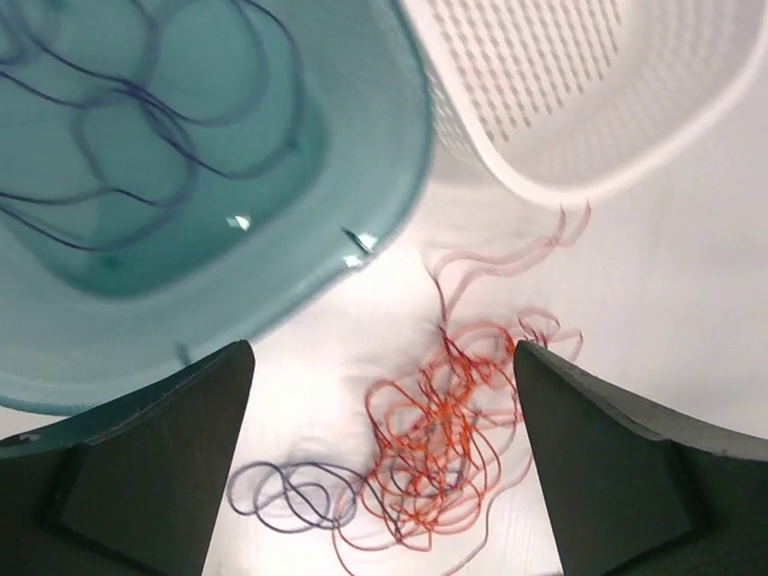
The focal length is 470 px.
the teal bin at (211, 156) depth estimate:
11in
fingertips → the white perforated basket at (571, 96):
12in
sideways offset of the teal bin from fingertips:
4in left
